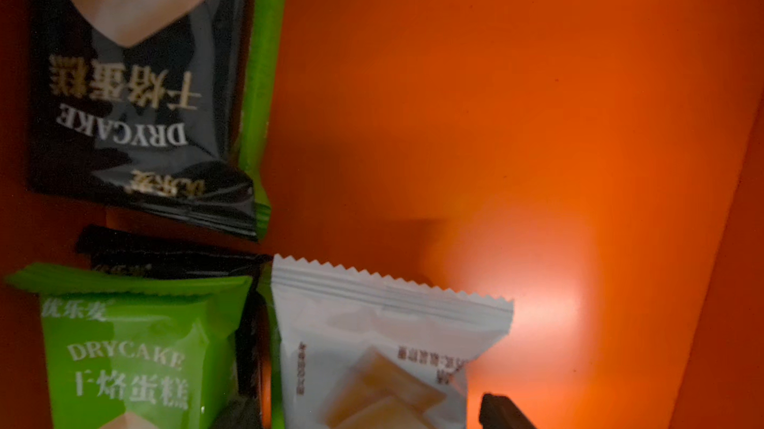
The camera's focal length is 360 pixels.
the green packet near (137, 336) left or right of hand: left
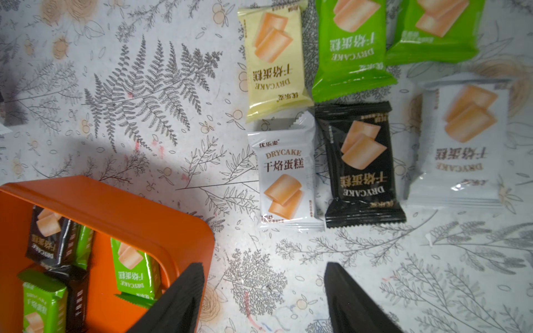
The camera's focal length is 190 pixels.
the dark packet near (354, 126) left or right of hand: right
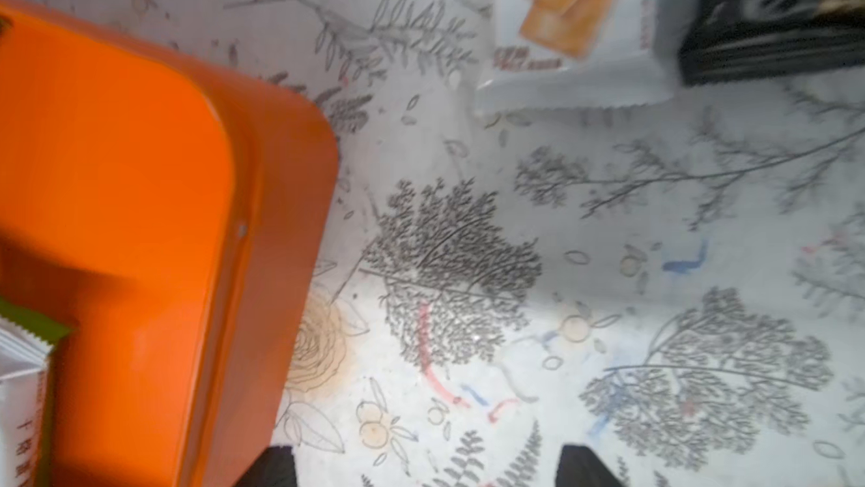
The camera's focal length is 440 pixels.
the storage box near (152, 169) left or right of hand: left
